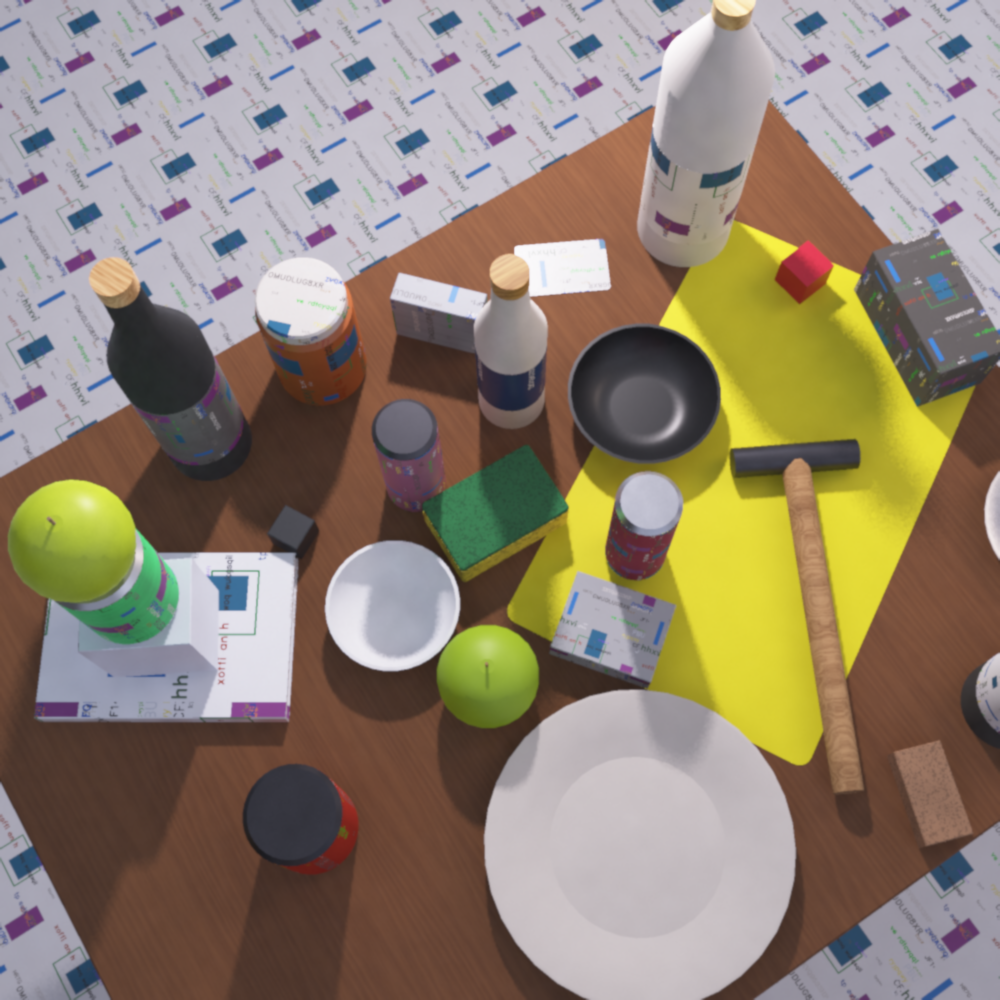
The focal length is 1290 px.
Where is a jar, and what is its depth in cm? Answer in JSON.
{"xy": [311, 331], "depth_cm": 105.2}
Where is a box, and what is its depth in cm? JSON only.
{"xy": [612, 629], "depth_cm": 107.4}
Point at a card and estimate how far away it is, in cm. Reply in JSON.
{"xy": [566, 267], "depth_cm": 122.0}
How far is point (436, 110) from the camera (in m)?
2.233
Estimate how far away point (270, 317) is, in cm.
105.7
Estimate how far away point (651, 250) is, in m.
1.218
